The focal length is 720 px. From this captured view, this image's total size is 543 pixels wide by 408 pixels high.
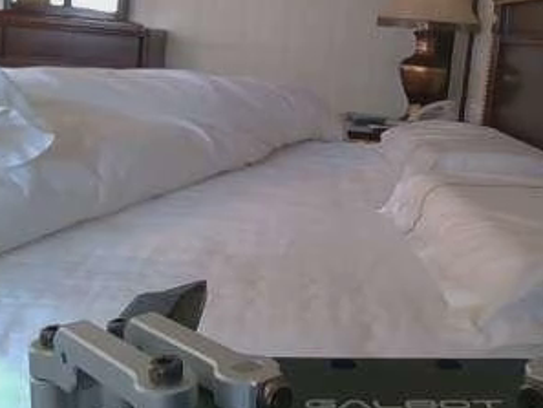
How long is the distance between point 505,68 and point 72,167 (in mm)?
1632

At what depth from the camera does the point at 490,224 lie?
3.349ft

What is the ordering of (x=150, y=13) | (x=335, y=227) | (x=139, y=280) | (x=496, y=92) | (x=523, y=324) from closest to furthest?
(x=523, y=324), (x=139, y=280), (x=335, y=227), (x=496, y=92), (x=150, y=13)

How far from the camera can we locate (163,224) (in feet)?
4.227

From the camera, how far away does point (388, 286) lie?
40.47 inches

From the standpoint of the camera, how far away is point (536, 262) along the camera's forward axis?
86.3cm

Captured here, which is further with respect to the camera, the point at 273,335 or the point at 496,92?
the point at 496,92

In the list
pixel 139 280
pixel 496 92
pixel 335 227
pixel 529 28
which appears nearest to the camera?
pixel 139 280

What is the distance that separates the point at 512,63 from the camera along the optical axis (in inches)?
88.78

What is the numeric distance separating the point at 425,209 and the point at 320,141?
1102 mm

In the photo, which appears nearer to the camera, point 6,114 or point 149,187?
point 6,114

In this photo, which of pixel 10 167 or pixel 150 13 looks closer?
pixel 10 167

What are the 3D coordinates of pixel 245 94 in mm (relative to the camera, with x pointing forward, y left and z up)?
(1801, 63, 278)

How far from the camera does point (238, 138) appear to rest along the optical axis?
1.761m

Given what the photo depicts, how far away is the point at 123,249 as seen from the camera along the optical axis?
1.129 meters

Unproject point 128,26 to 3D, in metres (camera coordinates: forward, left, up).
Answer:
(3.745, 0.740, 0.930)

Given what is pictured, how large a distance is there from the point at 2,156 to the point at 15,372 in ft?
1.361

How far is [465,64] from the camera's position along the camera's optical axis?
303.1 cm

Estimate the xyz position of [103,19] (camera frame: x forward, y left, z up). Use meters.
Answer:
(4.085, 0.951, 1.054)

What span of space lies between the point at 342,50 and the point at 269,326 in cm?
345.9

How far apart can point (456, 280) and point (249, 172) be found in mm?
899

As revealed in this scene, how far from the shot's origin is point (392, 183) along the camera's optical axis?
1.789 metres

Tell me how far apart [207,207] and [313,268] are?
0.383m
